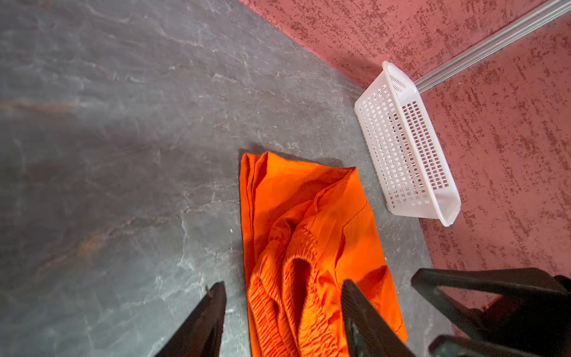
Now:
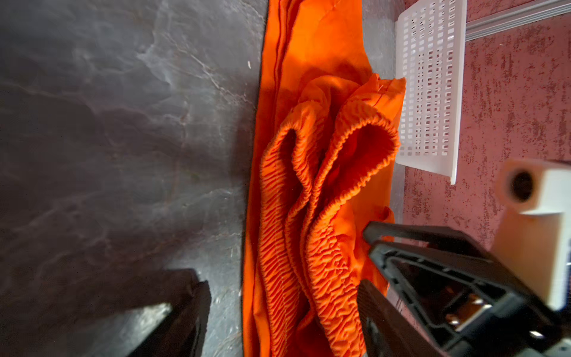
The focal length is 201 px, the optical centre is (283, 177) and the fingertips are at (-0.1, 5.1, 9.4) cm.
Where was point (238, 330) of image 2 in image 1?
out of view
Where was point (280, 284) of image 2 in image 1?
out of view
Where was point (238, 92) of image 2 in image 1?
[227, 250]
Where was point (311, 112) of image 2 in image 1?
[268, 257]
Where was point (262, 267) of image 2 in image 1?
out of view
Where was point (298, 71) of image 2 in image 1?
[265, 218]
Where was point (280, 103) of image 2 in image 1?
[257, 245]
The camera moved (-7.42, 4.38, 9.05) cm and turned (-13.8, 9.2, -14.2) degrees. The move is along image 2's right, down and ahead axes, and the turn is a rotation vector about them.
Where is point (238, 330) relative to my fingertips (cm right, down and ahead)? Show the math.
Match in image 1: out of view, so can't triangulate
Depth by eye ≈ 11.5 cm
Right of the camera ≈ -2.6 cm
Down from the camera ≈ 8.2 cm
Offset = (right, down, depth) − fingertips = (-2.6, 8.2, 11.5) − (-0.1, 5.1, 9.4) = (-2.5, 3.1, 2.1) cm
Would the fingertips close on that exact spot? no
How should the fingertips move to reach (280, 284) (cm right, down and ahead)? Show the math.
Match in image 1: out of view, so can't triangulate
Depth by eye ≈ 12.1 cm
Right of the camera ≈ -0.2 cm
Down from the camera ≈ 6.1 cm
Offset = (right, down, depth) − fingertips = (-0.2, 6.1, 12.1) − (-0.1, 5.1, 9.4) = (-0.1, 1.0, 2.7) cm
Would the fingertips close on that exact spot? no
